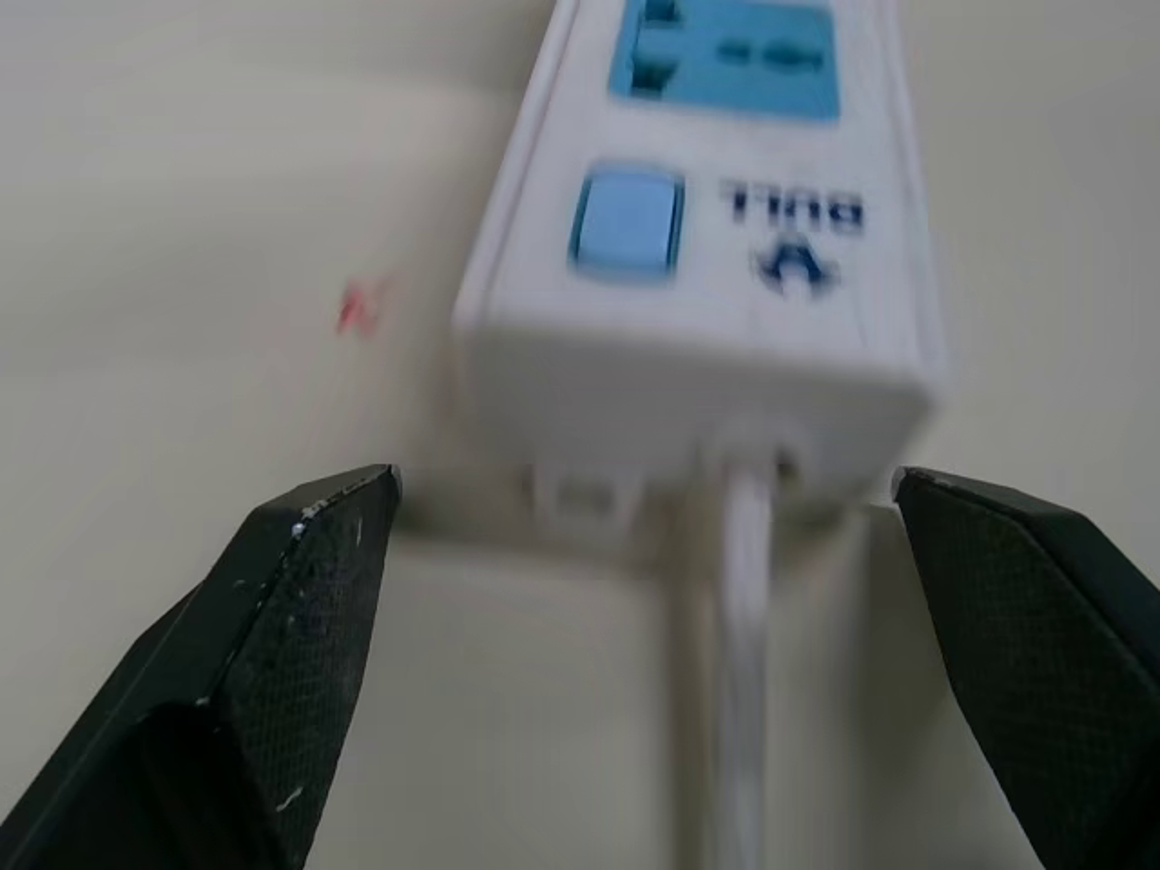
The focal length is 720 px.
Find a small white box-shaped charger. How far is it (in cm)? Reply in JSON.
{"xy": [698, 285], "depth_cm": 8.1}
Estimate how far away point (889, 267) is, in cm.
8.3
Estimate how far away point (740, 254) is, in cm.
8.3
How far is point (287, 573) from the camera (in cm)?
6.6
